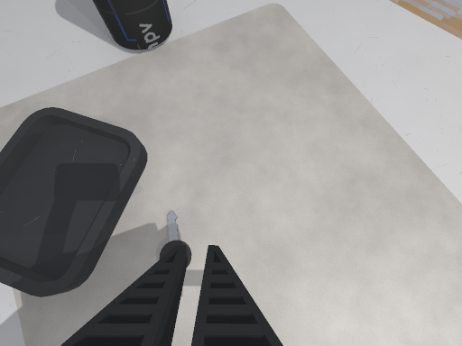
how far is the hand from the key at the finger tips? approx. 0.064 m
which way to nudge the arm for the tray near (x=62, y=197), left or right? left
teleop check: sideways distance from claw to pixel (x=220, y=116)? right 0.007 m
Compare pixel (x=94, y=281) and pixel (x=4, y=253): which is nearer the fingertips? pixel (x=94, y=281)
